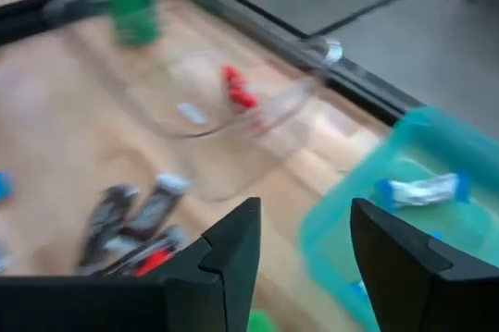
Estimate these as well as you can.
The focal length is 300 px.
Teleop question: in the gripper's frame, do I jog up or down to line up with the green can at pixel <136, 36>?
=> up
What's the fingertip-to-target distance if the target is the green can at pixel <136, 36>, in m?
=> 0.423
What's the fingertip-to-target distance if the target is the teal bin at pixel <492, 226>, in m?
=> 0.251
